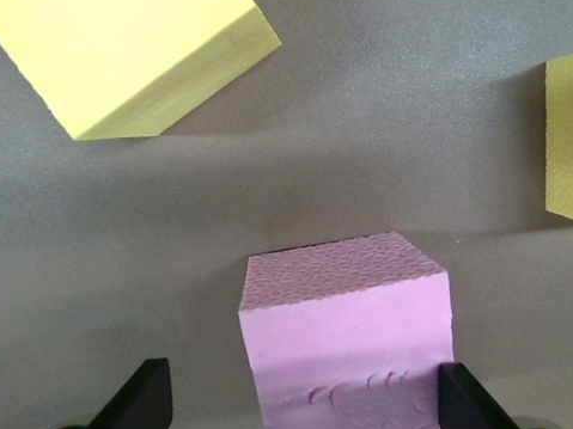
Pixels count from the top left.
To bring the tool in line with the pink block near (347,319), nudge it right.
